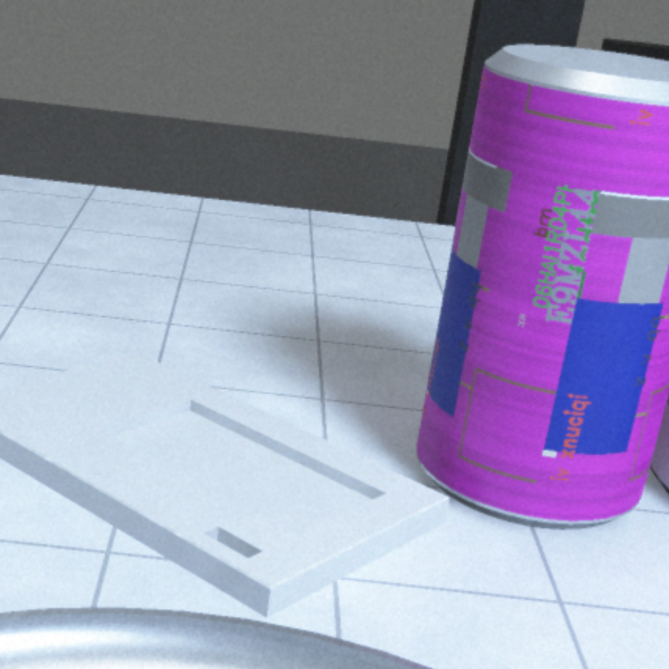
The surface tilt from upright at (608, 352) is 0°.
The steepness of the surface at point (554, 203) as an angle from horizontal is 90°.
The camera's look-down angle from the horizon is 20°.
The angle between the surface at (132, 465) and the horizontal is 0°.
